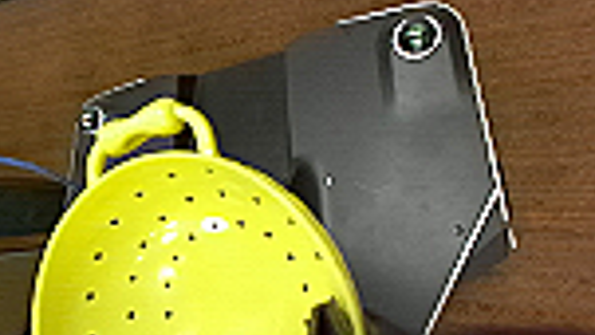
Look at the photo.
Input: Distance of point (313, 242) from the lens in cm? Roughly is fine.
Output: 13 cm.
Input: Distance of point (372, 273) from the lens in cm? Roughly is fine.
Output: 40 cm.
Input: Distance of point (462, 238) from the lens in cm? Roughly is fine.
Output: 37 cm.
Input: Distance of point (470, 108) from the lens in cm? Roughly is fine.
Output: 40 cm.
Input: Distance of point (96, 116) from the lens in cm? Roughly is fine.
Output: 64 cm.
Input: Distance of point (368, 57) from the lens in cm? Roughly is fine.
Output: 45 cm.
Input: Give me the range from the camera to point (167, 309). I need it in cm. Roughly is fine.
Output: 15 cm.
